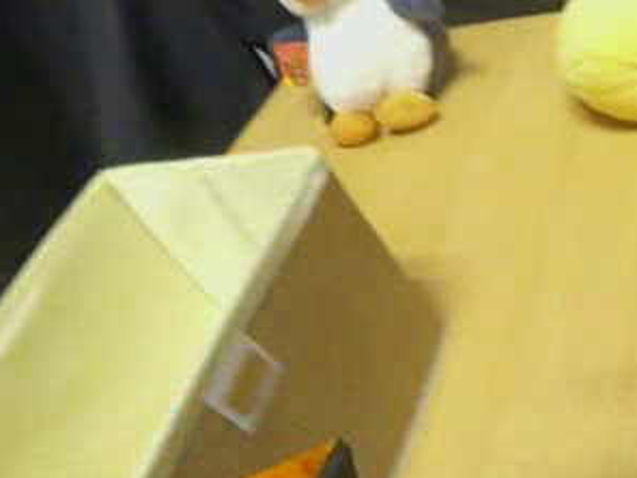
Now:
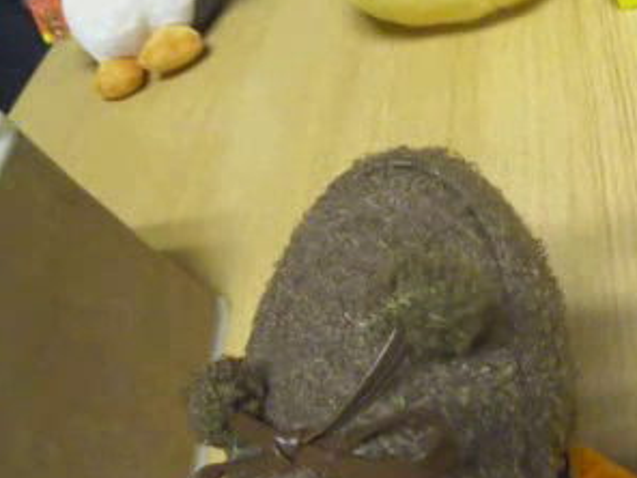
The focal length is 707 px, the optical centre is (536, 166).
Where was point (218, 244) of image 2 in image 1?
[445, 279]
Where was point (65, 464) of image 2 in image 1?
[317, 433]
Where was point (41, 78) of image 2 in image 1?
[270, 113]
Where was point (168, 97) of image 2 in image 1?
[399, 152]
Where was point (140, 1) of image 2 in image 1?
[384, 65]
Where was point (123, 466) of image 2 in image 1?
[356, 444]
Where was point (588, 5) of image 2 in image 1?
out of view
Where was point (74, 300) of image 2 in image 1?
[348, 307]
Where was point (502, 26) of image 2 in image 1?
out of view
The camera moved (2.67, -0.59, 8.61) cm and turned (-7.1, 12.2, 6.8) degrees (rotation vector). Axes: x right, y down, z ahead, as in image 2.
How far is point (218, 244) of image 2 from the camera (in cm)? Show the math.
In image 1: (445, 279)
Lens distortion: too large to triangulate
Depth ≈ 37.6 cm
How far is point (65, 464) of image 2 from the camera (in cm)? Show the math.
In image 1: (317, 433)
Lens distortion: too large to triangulate
Depth ≈ 19.5 cm
